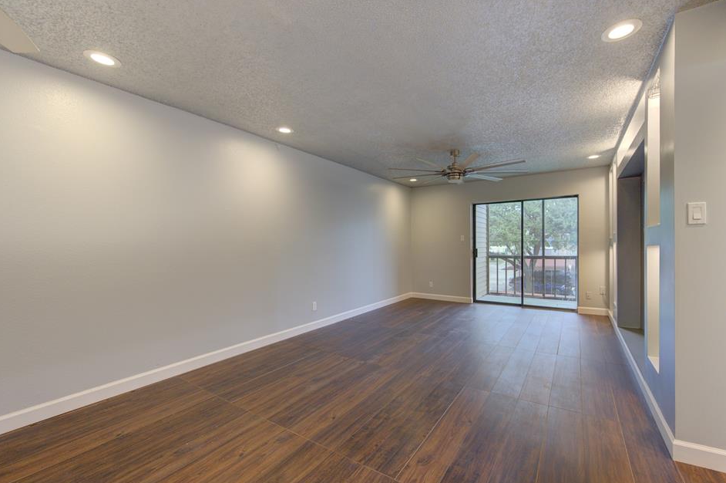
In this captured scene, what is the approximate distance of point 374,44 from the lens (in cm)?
210

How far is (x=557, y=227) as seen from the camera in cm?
588

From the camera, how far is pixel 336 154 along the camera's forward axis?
4677 mm

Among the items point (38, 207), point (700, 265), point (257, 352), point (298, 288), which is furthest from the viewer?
point (298, 288)

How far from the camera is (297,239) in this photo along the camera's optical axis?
435 centimetres

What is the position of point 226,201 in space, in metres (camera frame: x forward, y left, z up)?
(3.49, 1.53, 0.45)

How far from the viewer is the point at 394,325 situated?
4.74 m

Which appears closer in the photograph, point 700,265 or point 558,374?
point 700,265

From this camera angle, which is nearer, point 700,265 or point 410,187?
point 700,265

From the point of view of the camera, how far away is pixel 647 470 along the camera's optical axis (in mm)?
1691

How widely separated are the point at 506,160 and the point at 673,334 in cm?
367

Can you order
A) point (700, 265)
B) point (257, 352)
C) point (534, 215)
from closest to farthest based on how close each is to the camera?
point (700, 265), point (257, 352), point (534, 215)

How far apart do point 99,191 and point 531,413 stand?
3.85 m

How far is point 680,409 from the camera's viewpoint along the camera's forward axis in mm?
1759

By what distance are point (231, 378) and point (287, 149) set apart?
9.51 ft

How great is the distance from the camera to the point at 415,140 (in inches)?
157

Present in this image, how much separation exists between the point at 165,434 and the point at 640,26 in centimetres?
406

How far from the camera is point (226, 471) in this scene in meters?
1.75

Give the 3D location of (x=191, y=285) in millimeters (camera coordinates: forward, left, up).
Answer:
(3162, 1742, -444)

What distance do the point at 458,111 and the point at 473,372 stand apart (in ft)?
8.52

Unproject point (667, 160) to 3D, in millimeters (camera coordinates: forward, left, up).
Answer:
(1886, -1883, 497)

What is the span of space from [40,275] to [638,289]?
20.4ft

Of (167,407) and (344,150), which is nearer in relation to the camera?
(167,407)
